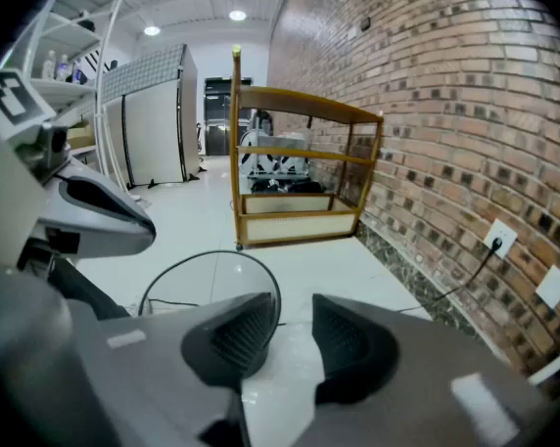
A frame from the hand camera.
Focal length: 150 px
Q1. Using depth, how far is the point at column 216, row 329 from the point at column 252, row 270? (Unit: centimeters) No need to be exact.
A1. about 24 centimeters

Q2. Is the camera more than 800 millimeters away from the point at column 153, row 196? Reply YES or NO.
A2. YES

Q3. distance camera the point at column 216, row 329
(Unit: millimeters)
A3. about 63 millimeters

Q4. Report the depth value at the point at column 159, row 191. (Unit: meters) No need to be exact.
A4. about 1.45 meters

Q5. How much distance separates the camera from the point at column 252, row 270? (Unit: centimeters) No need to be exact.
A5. about 30 centimeters

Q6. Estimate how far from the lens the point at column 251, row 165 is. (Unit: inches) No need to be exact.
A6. about 52 inches

